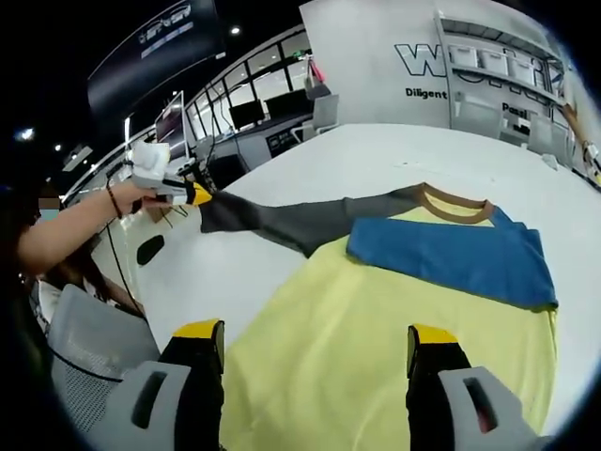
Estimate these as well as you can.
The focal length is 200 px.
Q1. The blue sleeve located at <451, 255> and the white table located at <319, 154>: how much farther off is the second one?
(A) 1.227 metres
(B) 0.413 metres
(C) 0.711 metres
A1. (B)

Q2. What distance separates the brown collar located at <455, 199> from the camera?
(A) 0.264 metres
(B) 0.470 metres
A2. (A)

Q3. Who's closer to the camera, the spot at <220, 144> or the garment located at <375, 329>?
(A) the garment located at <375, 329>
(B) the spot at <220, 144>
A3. (A)

